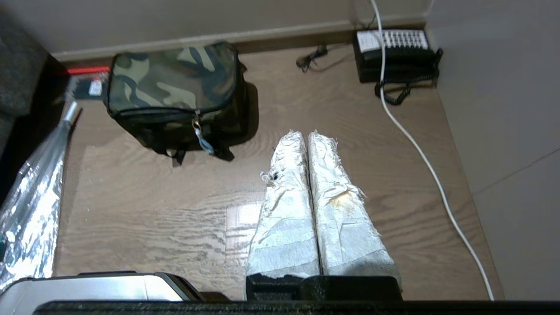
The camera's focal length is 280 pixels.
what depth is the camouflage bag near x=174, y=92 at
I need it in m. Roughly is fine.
0.66

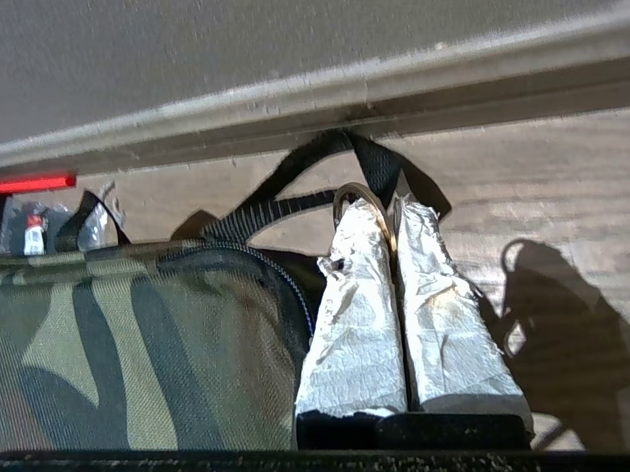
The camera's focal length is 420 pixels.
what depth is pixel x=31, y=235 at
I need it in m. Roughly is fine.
0.55

